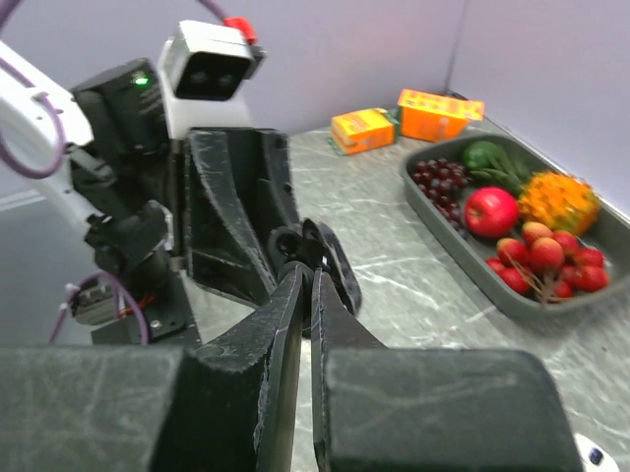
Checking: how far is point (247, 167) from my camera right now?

26.4 cm

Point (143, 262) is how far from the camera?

48.4 cm

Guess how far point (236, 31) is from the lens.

23.3 cm

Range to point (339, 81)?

82.1 cm

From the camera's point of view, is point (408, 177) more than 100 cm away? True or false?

false

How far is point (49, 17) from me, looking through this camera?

52.9 cm

